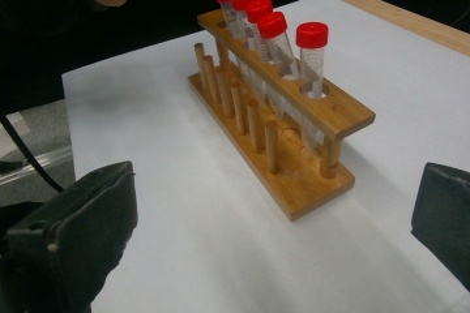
Query: Which way, right or left, should the red cap near (311, 34) be shifted to be centred horizontally in the image? Answer in JSON.
Result: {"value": "left"}
Query: The red cap near (311, 34) narrower than 5 centimeters? Answer in JSON.
Result: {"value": true}
Query: If the wooden rack near (306, 179) is your reference, is the red cap near (311, 34) up or down in this image? Answer in JSON.
Result: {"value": "up"}
